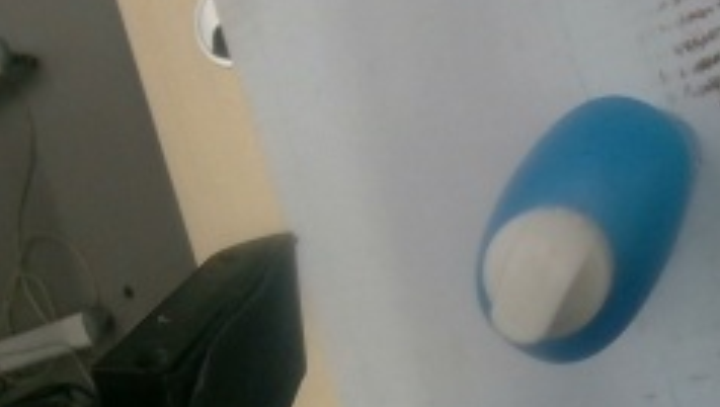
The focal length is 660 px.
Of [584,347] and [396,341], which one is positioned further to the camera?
[396,341]

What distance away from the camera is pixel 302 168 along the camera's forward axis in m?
0.42

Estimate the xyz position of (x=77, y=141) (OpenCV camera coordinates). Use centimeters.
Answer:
(-56.0, -12.4, 145.2)

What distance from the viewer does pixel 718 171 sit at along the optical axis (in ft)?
1.00

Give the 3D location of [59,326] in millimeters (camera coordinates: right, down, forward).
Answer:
(-593, 249, 1430)

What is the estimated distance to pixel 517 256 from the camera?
16.3cm

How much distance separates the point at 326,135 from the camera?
0.41 metres

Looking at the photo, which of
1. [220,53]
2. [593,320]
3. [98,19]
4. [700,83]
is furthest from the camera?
[98,19]

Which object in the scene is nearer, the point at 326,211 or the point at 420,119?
the point at 420,119

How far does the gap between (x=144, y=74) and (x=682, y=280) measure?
1.265ft

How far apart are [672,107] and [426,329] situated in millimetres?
187

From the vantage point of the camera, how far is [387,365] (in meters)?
0.41

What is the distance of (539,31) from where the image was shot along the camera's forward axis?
34.2cm

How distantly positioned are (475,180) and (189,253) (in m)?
1.05

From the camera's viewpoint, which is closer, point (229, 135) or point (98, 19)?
point (229, 135)

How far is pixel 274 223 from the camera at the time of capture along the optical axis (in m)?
0.46

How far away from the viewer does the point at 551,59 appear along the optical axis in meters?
0.34

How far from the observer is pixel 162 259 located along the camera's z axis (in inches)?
54.28

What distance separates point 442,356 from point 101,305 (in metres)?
1.23

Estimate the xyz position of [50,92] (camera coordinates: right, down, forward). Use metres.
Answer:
(-0.619, -0.224, 1.474)

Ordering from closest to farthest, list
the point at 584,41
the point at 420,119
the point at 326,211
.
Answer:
1. the point at 584,41
2. the point at 420,119
3. the point at 326,211

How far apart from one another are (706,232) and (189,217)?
345 mm

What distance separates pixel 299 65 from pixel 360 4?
0.05 meters
